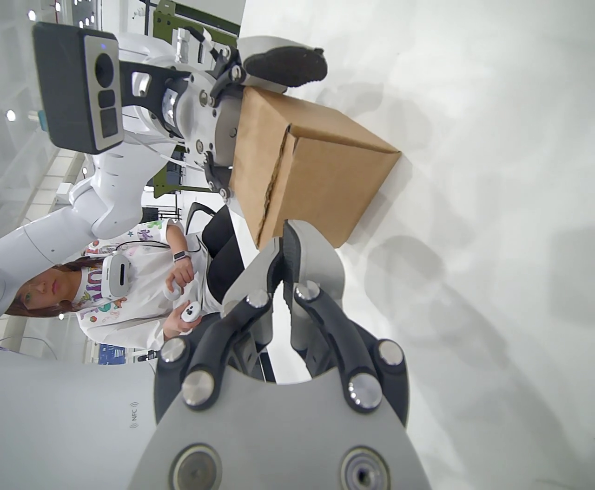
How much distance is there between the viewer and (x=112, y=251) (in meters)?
0.790

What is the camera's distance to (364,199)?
0.511ft

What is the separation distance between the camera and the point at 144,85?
0.181 m

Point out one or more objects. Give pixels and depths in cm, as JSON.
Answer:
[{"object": "carton", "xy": [325, 186], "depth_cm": 13.4}]

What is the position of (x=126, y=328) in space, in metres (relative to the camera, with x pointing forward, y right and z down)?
(0.741, -0.576, 0.324)

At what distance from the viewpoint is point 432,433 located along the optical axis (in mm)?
124

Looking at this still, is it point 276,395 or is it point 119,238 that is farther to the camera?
point 119,238

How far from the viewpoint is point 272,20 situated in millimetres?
290

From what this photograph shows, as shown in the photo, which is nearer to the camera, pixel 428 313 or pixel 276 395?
pixel 276 395

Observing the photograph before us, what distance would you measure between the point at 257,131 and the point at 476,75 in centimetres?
12.1

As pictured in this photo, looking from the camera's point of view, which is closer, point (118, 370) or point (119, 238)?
point (118, 370)

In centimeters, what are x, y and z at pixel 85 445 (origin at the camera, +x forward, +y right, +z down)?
(27.8, -30.1, 30.6)

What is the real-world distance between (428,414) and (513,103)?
17.2cm

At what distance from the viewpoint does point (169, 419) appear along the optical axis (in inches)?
1.97

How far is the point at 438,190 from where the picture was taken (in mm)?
119

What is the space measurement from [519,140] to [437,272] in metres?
0.072

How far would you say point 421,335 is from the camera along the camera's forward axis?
0.427 feet

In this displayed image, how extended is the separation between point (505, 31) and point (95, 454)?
23.58 inches
